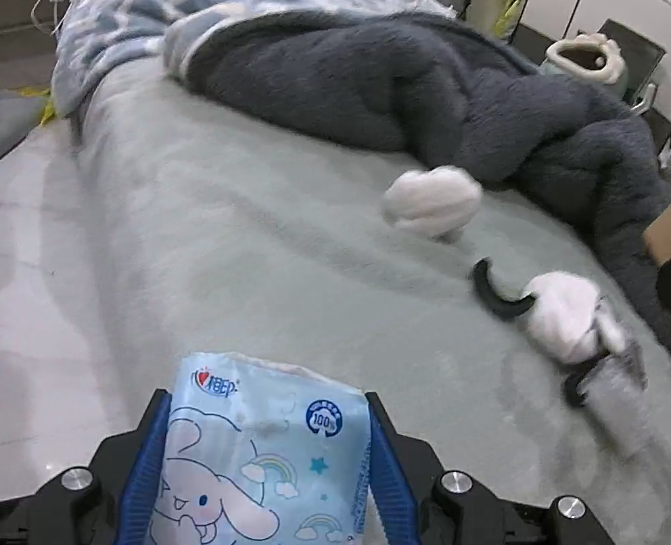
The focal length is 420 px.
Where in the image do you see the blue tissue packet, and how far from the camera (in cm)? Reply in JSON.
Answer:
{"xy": [255, 495], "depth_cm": 9.5}

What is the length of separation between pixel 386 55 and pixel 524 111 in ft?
0.516

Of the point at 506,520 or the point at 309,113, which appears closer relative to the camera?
the point at 506,520

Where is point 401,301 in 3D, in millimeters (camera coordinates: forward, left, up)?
(263, -42, -18)

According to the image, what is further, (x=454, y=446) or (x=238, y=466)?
(x=454, y=446)

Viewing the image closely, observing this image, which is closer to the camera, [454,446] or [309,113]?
[454,446]

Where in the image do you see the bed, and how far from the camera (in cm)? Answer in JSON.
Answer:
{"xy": [268, 226], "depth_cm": 28.5}

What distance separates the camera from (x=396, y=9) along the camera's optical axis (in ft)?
4.577

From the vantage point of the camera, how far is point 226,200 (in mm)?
298

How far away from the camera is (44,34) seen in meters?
1.111

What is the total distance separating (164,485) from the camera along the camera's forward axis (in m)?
0.090

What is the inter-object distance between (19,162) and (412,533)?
1297 mm

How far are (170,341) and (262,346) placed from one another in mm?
65

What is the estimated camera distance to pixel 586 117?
38.4cm

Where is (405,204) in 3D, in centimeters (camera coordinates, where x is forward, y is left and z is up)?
(30.3, -5.3, 5.0)

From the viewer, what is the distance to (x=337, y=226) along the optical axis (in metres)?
0.299

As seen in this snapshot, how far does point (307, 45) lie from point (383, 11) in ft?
4.039

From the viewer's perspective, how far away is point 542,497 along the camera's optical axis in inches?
7.25

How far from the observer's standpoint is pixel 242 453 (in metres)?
0.099
